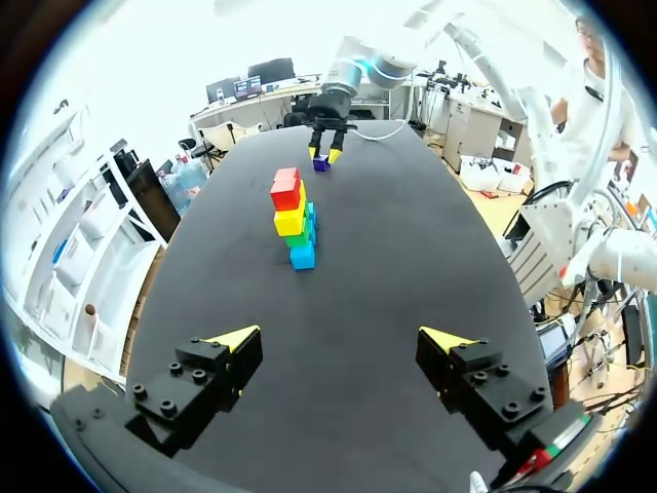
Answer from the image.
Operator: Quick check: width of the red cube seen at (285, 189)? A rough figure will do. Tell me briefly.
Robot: 35 millimetres or so.
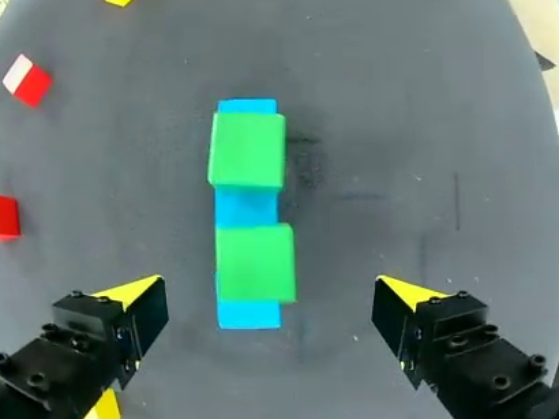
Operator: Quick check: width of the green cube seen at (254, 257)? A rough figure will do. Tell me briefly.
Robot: 29 millimetres or so.
